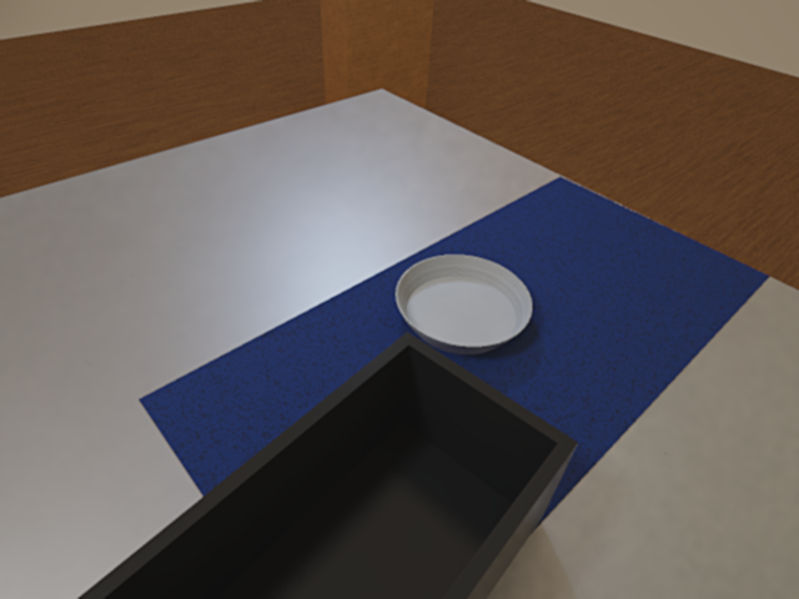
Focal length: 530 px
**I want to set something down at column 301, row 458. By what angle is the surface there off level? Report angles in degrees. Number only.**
90

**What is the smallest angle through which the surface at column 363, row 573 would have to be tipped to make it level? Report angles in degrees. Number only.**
0

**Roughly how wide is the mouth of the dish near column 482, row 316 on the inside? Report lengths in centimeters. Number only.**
11

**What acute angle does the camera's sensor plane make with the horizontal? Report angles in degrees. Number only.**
48

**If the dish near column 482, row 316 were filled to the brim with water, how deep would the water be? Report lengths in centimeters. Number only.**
2

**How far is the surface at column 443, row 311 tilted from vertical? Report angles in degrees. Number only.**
90

